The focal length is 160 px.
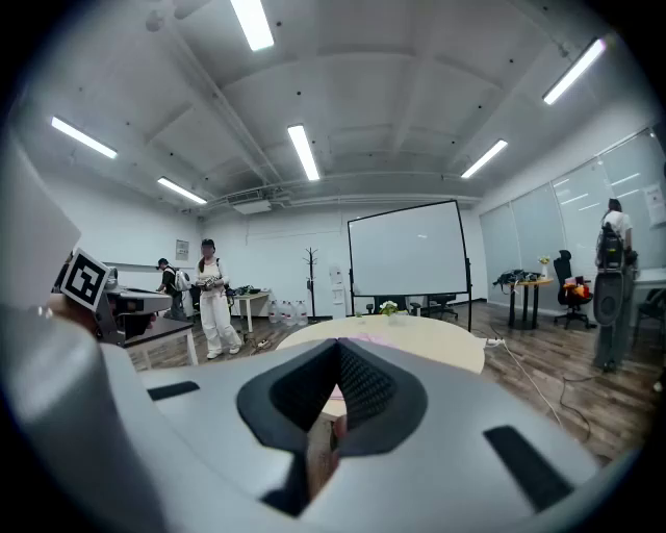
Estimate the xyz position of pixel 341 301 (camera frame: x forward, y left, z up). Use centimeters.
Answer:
(346.3, -8.3, -85.0)

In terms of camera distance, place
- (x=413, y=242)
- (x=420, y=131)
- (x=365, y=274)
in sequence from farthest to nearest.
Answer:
(x=420, y=131)
(x=365, y=274)
(x=413, y=242)

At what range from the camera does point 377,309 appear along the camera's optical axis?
82.80 inches

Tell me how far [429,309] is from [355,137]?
358.7 centimetres

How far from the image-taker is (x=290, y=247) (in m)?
3.797

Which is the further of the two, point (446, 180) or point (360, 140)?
point (446, 180)

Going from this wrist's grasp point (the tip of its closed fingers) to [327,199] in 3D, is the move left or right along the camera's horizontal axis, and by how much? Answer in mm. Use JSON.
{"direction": "left", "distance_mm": 235}

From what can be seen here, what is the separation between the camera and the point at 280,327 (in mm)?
3133

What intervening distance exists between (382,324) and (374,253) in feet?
2.844

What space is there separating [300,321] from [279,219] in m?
2.641

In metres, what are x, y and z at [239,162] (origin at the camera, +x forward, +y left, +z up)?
(2.657, 2.074, 2.126)

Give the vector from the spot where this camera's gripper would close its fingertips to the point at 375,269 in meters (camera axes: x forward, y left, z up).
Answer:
(1.556, -0.406, -0.006)

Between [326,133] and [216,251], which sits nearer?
[326,133]

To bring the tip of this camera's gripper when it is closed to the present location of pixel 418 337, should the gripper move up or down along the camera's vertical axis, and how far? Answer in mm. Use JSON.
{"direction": "down", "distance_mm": 319}

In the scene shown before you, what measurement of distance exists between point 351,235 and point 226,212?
174.53 inches

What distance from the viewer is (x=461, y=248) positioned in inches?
48.83

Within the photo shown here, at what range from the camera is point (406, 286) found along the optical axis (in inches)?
58.97

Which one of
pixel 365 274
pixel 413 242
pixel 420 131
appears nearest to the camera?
pixel 413 242

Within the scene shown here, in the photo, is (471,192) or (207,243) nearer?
(207,243)

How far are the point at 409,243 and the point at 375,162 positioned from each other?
293.4cm

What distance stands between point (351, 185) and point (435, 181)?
2287 mm

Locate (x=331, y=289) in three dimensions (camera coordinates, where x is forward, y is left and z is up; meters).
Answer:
(3.577, 0.155, -0.608)

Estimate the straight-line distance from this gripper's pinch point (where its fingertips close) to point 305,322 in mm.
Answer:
3611

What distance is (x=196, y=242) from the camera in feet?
12.667

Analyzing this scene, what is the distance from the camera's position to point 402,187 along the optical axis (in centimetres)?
362.9

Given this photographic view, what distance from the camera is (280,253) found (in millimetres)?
3797

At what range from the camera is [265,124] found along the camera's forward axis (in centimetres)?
199.1
